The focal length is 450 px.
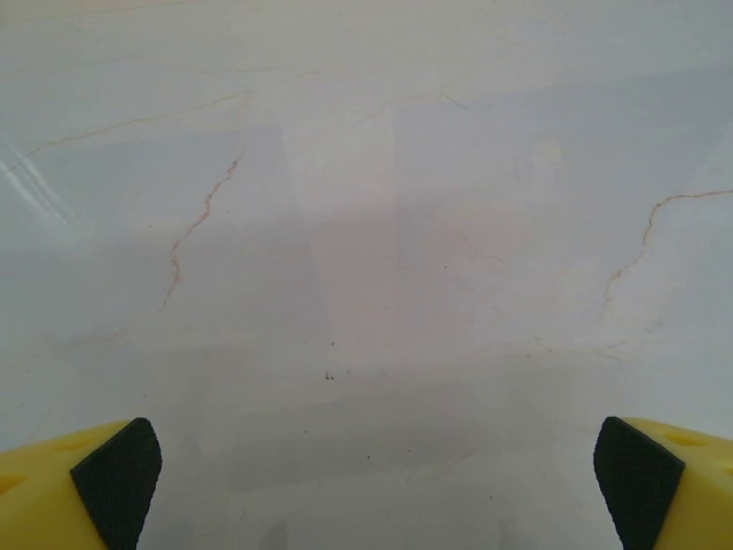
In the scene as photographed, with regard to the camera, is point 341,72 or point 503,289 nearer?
point 503,289

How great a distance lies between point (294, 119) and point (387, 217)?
9.7cm

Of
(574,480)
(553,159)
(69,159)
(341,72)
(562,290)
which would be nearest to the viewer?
(574,480)

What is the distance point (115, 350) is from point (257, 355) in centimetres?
5.8

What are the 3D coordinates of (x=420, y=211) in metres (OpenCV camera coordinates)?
(0.025, -0.030, 0.212)

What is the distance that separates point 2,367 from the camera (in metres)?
0.18

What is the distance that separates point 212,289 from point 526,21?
0.29 metres

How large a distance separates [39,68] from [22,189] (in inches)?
5.56

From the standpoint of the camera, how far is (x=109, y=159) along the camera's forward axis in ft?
0.83

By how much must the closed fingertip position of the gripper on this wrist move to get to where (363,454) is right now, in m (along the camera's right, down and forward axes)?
(-0.003, 0.024, 0.054)

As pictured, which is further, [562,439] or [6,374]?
[6,374]

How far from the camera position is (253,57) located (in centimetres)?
31.1

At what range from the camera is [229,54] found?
316 millimetres

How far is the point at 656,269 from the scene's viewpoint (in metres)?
0.18

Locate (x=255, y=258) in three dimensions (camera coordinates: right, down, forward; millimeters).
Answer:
(-50, -7, 201)

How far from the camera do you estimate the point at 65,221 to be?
224mm

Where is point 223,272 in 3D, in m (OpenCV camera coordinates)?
(-0.063, -0.001, 0.198)

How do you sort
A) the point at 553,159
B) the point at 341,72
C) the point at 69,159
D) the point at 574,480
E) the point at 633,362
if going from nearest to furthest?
the point at 574,480, the point at 633,362, the point at 553,159, the point at 69,159, the point at 341,72

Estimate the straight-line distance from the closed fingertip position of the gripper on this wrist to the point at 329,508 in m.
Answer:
0.06

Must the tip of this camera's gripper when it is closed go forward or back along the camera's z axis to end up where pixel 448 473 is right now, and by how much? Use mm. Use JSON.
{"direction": "forward", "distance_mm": 49}

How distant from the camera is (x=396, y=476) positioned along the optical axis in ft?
0.47

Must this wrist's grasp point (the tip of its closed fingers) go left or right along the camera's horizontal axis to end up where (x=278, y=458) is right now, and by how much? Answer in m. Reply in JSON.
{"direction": "left", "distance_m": 0.031}

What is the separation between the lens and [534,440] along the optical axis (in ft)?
0.48

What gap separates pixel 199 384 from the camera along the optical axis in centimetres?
16.6

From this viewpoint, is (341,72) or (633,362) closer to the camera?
(633,362)

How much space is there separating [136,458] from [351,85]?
0.25 meters

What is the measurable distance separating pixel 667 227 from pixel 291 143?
190 millimetres
